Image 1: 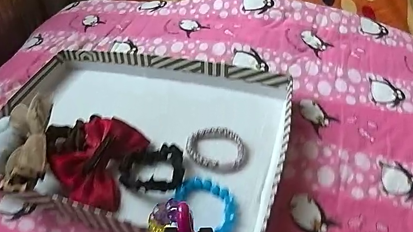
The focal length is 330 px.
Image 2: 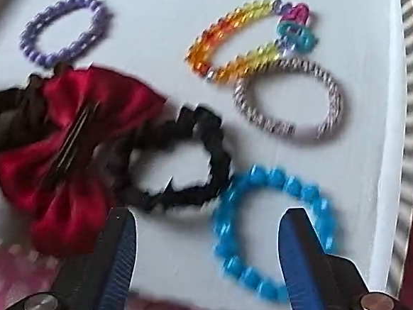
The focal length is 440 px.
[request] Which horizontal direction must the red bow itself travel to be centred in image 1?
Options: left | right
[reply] right
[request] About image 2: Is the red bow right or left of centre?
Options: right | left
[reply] left
